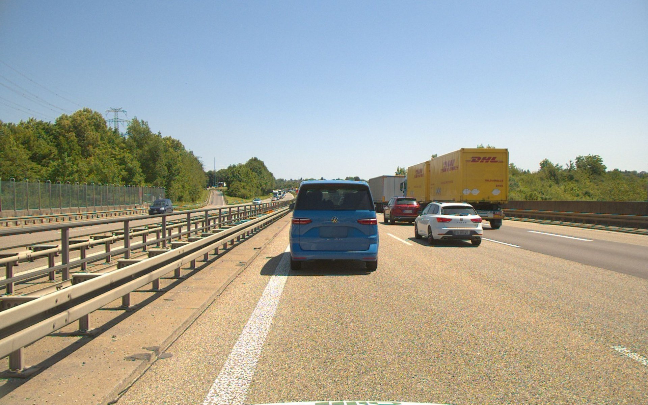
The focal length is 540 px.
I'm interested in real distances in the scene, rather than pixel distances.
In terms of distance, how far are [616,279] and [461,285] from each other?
11.5 feet

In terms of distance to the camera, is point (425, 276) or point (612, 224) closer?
point (425, 276)

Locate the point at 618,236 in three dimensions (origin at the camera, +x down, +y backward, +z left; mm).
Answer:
(1476, -22930, -12185)

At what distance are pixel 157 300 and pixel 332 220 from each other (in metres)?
4.19

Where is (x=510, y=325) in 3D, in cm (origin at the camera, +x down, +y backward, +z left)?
(148, -671, -223)

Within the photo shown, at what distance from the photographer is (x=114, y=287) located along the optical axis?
5.68 metres

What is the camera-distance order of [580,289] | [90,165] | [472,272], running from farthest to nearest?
1. [90,165]
2. [472,272]
3. [580,289]

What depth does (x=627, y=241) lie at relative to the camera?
20.1 m

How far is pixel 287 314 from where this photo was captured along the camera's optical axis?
7231mm

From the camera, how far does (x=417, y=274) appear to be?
1097 centimetres

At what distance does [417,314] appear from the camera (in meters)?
7.11

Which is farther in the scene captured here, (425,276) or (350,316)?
(425,276)

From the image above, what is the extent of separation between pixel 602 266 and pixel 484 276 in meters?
3.78

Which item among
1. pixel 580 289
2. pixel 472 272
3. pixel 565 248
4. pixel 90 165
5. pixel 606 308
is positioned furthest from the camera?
pixel 90 165

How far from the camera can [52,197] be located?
49718 mm

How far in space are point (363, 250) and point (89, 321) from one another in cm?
604

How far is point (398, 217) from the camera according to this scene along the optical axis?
3184 cm

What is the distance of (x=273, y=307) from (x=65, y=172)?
7345cm

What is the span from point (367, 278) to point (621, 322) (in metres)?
4.50

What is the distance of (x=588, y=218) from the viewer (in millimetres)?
33243

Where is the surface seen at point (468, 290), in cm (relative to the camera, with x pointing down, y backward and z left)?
(146, -922, -236)

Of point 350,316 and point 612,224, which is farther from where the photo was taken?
point 612,224

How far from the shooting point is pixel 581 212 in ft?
104
